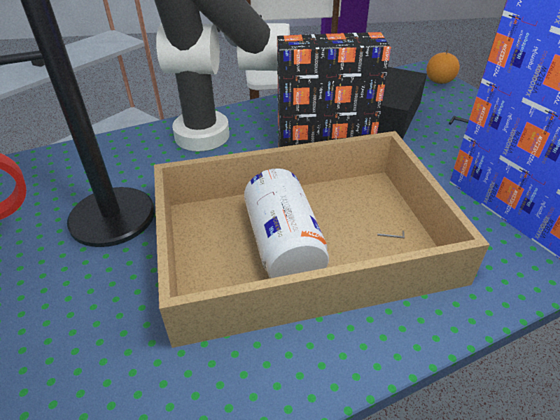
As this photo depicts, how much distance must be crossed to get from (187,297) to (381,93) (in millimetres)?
426

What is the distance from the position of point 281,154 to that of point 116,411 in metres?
0.40

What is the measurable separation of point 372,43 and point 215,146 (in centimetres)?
32.5

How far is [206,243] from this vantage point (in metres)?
0.62

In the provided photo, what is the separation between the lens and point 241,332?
1.666 ft

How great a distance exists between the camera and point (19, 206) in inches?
22.59

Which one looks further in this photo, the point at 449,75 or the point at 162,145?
the point at 449,75

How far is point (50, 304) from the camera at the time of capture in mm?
542

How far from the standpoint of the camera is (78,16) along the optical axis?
3226mm

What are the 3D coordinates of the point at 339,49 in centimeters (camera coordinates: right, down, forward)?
(8.4, -22.8, 61.7)

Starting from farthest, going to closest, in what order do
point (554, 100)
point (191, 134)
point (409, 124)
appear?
point (409, 124), point (191, 134), point (554, 100)

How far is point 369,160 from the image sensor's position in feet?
2.34

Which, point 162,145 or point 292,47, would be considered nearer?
point 292,47

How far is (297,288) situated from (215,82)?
2427mm

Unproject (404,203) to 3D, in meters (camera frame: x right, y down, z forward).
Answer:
(0.193, -0.010, 0.677)

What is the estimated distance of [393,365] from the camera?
47.8 centimetres

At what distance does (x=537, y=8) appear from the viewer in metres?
0.51

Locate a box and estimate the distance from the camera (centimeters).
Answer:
[330,85], 65.3 centimeters
